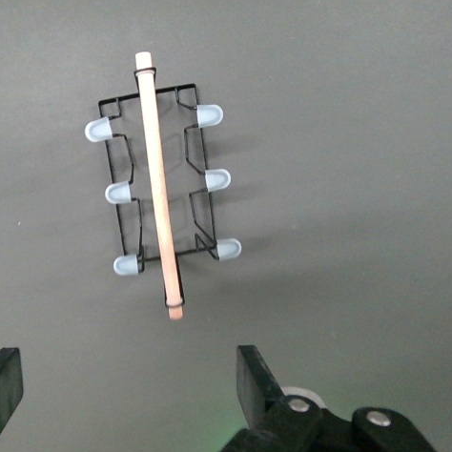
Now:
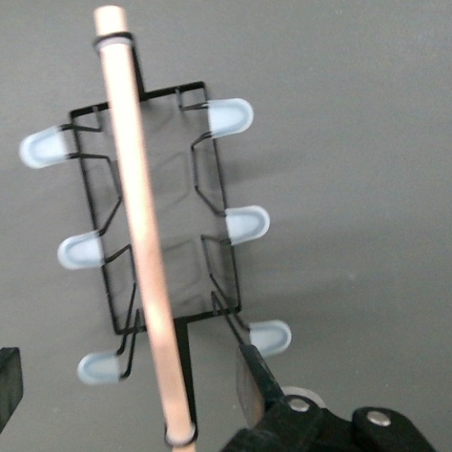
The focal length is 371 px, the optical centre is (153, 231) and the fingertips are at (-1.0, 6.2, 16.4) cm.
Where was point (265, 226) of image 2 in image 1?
[228, 181]
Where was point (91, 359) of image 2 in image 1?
[120, 259]
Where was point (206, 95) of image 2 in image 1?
[196, 93]
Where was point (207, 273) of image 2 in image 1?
[192, 220]
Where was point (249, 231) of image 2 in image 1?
[219, 183]
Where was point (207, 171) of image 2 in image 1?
[195, 147]
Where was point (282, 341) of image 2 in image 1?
[235, 251]
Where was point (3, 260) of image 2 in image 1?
[45, 208]
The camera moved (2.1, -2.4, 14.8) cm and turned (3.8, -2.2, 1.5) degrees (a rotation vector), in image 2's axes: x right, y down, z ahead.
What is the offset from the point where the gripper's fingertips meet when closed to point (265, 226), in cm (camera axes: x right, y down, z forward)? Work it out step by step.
In image 1: (228, 181)
Lens distortion: small
With the camera's turn undone = (228, 181) rotated by (-3.8, 2.2, -1.5) degrees = (241, 203)
Disparity in x = 241 − 265 = -24 px
Pixels from centre = 241 − 153 = 88 px
Depth = (focal length × move right − pixels from centre × move ahead) ÷ disparity = (371 × 2.1 − 88 × 14.8) ÷ (-24) = (779.1 − 1302.4) ÷ (-24) = -523.3 ÷ (-24) = 21.8 cm
Right of the camera = (x − centre x) × depth ÷ focal length = (265 − 153) × 21.8 ÷ 371 = 6.6 cm
Down from the camera = (y − centre y) × depth ÷ focal length = (226 − 231) × 21.8 ÷ 371 = -0.3 cm
From the fingertips = (right, down, depth) − fingertips = (6.6, -0.3, 21.8) − (-1.0, 6.2, 16.4) = (7.6, -6.5, 5.4) cm
Between the fingers? no
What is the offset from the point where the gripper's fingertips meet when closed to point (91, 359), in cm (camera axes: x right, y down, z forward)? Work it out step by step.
In image 1: (120, 259)
Lens distortion: small
With the camera's turn undone = (120, 259) rotated by (-3.8, 2.2, -1.5) degrees = (135, 284)
Disparity in y = 284 − 359 = -75 px
Pixels from centre = 284 − 231 = 53 px
Depth = (focal length × move down − pixels from centre × move ahead) ÷ disparity = (371 × (-2.4) − 53 × 14.8) ÷ (-75) = (-890.4 − 784.4) ÷ (-75) = -1674.8 ÷ (-75) = 22.3 cm
Right of the camera = (x − centre x) × depth ÷ focal length = (91 − 153) × 22.3 ÷ 371 = -3.7 cm
Down from the camera = (y − centre y) × depth ÷ focal length = (359 − 231) × 22.3 ÷ 371 = 7.7 cm
From the fingertips = (right, down, depth) − fingertips = (-3.7, 7.7, 22.3) − (-1.0, 6.2, 16.4) = (-2.7, 1.5, 5.9) cm
Between the fingers? no
